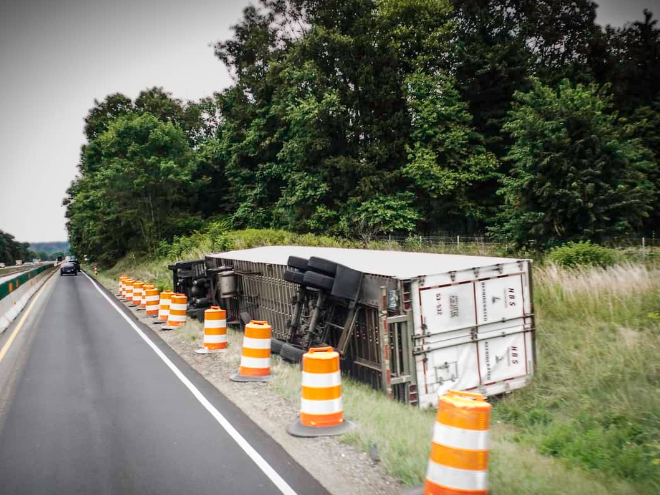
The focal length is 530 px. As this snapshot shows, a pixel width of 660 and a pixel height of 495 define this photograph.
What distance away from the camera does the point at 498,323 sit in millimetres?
9428

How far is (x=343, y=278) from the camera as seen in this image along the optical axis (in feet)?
30.5

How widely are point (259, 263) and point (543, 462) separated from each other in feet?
31.1

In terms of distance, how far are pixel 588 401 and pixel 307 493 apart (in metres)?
5.33

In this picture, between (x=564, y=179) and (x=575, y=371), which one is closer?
(x=575, y=371)

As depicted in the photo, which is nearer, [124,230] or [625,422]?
[625,422]

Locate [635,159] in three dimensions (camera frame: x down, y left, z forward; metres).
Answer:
(-4.65, -16.22, 27.97)

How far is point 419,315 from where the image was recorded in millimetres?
8513

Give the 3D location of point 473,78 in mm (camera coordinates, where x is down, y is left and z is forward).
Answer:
(-11757, -9959, 36815)

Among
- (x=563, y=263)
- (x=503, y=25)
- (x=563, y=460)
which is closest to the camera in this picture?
(x=563, y=460)

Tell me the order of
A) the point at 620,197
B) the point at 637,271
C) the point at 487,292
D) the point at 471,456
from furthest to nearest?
the point at 620,197
the point at 637,271
the point at 487,292
the point at 471,456

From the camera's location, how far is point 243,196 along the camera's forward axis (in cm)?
4643

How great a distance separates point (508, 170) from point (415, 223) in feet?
24.6

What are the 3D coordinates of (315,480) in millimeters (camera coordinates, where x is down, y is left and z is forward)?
(2471, 152, 5656)

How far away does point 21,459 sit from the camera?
21.3 ft

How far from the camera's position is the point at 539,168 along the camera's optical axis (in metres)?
23.2

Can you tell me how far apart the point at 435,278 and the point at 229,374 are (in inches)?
183

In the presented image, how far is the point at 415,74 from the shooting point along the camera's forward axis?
115ft

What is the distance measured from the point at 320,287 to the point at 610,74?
38.8 metres

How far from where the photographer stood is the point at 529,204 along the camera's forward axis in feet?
79.5

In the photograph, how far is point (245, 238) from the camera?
3257 cm

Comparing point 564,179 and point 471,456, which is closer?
point 471,456

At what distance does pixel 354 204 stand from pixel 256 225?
40.4 feet
